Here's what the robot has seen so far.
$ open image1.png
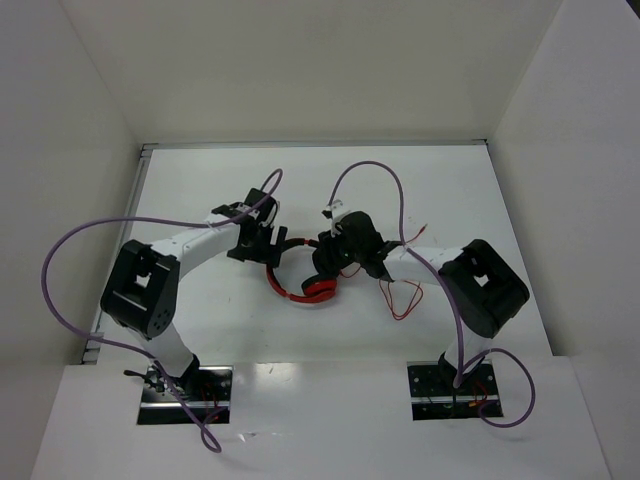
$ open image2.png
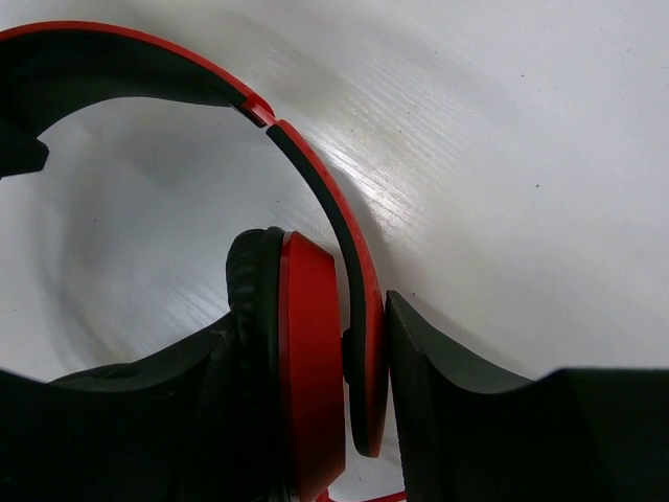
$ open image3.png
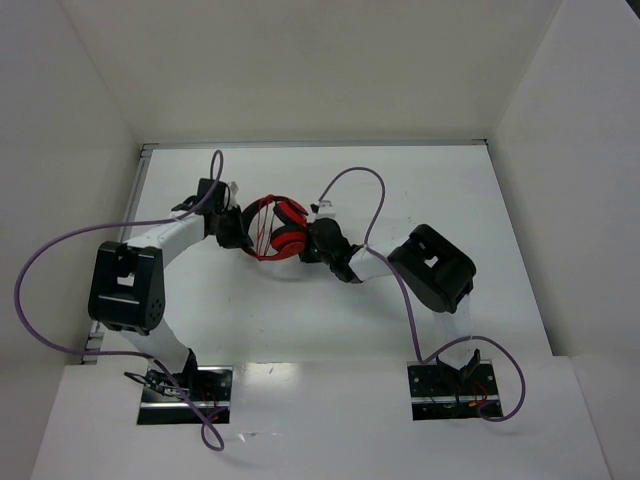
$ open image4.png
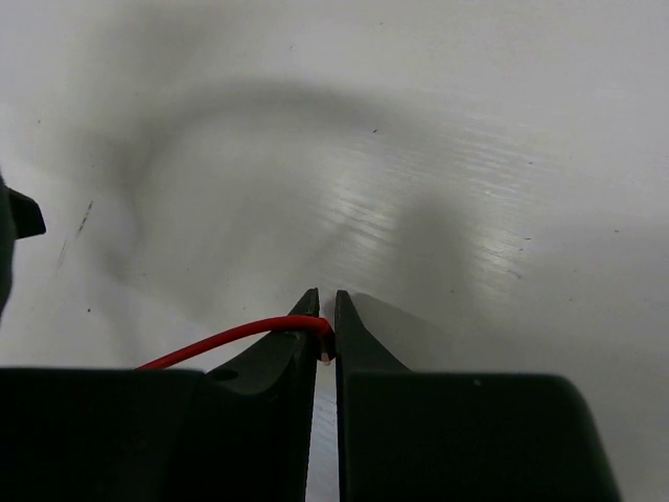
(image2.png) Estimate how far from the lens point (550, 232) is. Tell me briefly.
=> The camera sees point (550, 232) at a depth of 6.4 inches.
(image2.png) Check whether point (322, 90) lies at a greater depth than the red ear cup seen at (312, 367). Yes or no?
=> yes
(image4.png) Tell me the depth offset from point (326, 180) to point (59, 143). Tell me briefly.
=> Compared with point (326, 180), point (59, 143) is farther from the lens by 3.1 inches.
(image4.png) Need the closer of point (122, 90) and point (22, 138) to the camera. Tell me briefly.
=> Of point (122, 90) and point (22, 138), the shallower in depth is point (122, 90).
